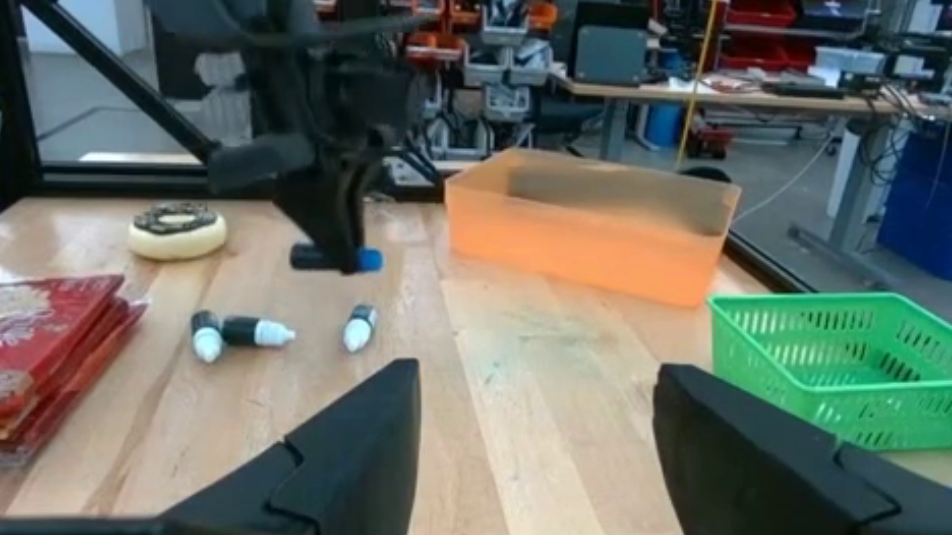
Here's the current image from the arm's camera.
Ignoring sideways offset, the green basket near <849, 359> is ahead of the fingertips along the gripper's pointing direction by 13 inches.
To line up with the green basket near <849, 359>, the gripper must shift right.
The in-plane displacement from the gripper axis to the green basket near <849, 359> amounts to 10 inches to the right and 7 inches down.
